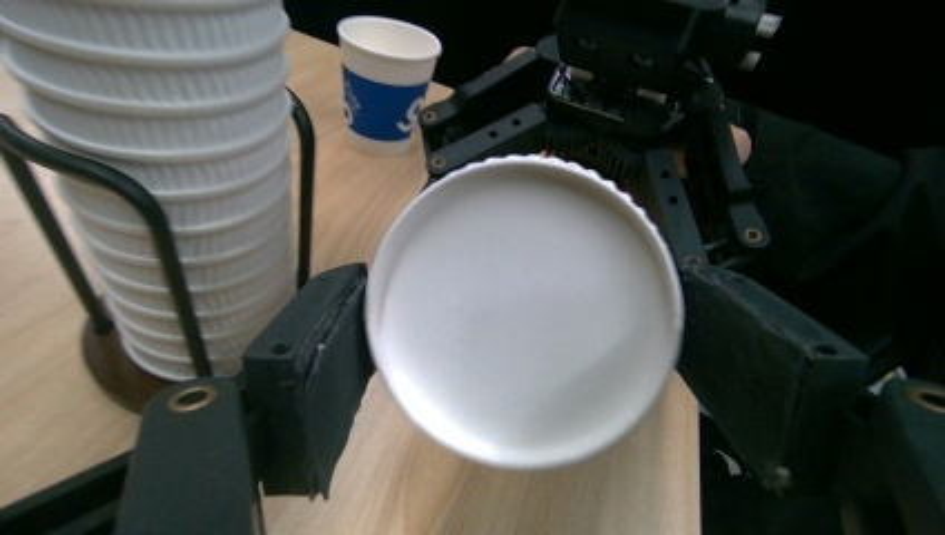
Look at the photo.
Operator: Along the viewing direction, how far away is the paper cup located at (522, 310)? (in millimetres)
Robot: about 86 mm
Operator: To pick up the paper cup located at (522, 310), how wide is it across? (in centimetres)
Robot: about 5.3 cm
